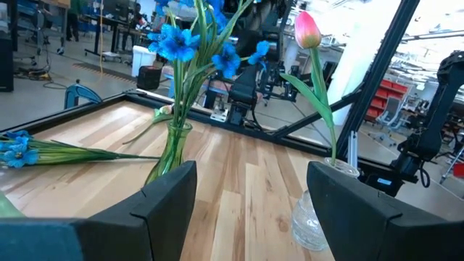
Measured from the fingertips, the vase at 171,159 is 26 centimeters away.
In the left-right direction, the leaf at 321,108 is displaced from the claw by 11 centimeters right.
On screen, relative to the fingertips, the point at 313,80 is higher.
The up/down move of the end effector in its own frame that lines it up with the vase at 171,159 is 10 centimeters down.
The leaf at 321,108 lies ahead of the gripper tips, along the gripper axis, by 22 centimeters.
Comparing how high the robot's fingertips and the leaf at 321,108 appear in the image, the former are lower.
